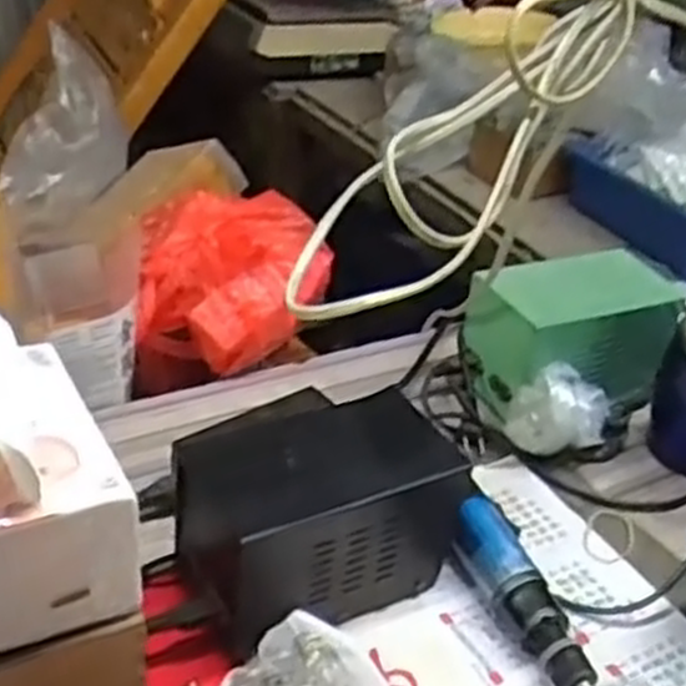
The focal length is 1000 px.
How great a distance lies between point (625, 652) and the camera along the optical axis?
2.084 ft

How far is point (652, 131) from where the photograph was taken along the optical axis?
51.14 inches

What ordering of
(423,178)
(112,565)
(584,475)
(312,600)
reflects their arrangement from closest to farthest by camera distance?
(112,565), (312,600), (584,475), (423,178)

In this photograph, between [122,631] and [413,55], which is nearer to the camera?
[122,631]

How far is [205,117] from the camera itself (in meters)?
1.66

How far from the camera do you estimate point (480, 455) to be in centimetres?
80.3

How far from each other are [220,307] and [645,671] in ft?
1.41

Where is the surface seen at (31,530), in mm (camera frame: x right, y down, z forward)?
(-134, 81, 435)

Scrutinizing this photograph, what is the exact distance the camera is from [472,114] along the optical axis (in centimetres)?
57.3

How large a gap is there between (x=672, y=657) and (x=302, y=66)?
47.37 inches

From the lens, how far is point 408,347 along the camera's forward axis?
34.56 inches

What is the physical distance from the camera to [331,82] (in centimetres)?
163.0

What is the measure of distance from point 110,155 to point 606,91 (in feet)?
2.13

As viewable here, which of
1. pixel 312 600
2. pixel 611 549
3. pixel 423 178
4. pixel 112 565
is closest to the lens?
pixel 112 565

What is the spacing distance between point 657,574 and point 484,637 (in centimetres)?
15.1

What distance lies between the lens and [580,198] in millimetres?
1260

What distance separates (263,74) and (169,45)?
0.32 meters

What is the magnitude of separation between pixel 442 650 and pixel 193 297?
1.220 feet

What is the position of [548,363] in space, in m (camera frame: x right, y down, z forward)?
(0.166, 0.017, 0.799)

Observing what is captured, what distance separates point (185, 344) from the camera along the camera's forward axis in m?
0.87

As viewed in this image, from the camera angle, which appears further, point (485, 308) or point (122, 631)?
point (485, 308)

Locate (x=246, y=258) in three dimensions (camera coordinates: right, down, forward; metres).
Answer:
(-0.081, -0.070, 0.839)

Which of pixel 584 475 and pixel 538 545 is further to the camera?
pixel 584 475
